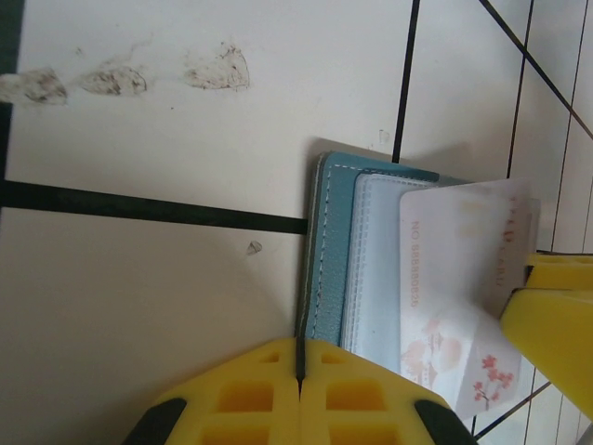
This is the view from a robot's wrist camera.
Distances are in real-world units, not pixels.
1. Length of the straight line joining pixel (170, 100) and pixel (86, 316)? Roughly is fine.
Around 4 cm
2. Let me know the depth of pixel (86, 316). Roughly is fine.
Around 6 cm
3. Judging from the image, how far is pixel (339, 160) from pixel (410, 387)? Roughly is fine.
Around 5 cm
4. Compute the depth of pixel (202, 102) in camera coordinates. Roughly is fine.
Around 7 cm
